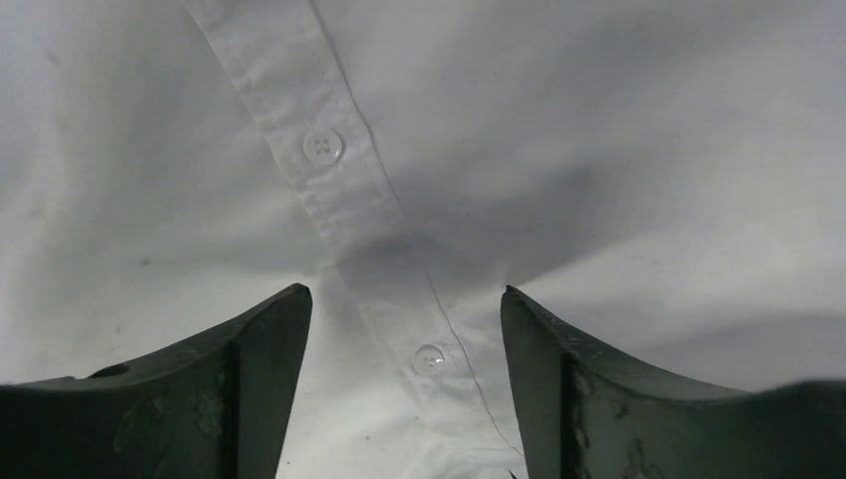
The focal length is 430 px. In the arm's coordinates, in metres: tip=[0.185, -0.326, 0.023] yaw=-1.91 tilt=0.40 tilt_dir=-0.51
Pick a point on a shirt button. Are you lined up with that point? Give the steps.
Shirt button: pixel (321, 145)
Where the gripper would land: (403, 282)
Offset right in the picture ≈ -0.024 m
Offset up in the picture ≈ 0.050 m
Picture right, in the arm's axes = (cos(yaw), sin(yaw)) = (cos(-1.91), sin(-1.91)) = (-0.333, -0.943)
Picture up, in the arm's axes = (-sin(yaw), cos(yaw)) = (0.943, -0.333)
Move = offset right × picture right + offset up × picture up = -0.024 × (-0.333, -0.943) + 0.050 × (0.943, -0.333) = (0.055, 0.006) m
Goal = tip + move = (0.185, -0.326) + (0.055, 0.006) = (0.240, -0.320) m
Distance to move = √(0.055² + 0.006²) = 0.055 m
Lined up (within 0.02 m)? 0.055 ≥ 0.02, so no
